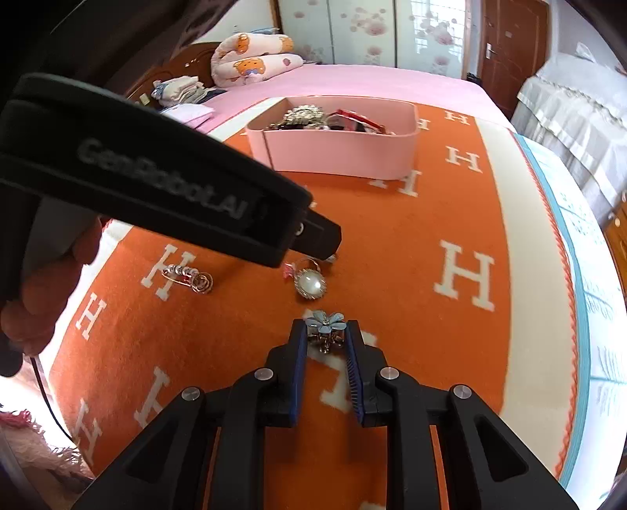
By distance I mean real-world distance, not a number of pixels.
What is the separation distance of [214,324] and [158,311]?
0.056m

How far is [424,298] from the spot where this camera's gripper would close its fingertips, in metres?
0.065

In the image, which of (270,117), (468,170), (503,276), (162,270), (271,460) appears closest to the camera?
(271,460)

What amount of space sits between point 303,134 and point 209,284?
0.487 ft

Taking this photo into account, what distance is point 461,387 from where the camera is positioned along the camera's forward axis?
67 mm

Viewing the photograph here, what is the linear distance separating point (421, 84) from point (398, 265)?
4.496ft

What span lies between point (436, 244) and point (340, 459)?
0.497 feet

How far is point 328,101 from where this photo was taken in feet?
0.862

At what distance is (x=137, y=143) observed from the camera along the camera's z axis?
0.091 ft

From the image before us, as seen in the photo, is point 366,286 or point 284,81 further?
point 284,81

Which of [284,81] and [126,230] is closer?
[126,230]

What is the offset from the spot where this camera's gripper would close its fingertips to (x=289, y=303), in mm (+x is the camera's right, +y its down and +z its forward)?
(-22, -16, 18)

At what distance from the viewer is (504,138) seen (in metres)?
0.273

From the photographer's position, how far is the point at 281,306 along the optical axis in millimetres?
146

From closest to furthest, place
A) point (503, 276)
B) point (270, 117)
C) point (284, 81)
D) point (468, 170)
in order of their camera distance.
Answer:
point (503, 276) → point (468, 170) → point (270, 117) → point (284, 81)

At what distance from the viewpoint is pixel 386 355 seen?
0.123 m

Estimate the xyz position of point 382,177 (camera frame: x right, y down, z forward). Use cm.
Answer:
(5.4, -8.5, 20.8)

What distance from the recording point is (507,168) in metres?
0.221

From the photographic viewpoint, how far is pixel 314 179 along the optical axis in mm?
219

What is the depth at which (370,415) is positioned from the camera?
0.212ft

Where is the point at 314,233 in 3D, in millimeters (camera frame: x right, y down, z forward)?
(-4, -16, 107)

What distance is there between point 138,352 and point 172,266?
0.077 metres

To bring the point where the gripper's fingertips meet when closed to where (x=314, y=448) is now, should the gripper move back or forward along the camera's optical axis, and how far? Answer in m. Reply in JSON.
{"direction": "back", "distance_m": 0.031}

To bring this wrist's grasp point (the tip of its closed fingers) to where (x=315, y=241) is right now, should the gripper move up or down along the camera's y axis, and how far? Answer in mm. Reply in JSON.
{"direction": "up", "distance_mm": 50}

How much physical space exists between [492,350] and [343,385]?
0.302 feet

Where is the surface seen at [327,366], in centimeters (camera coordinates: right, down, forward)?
(0.2, 5.2, 12.3)

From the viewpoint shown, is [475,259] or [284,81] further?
[284,81]
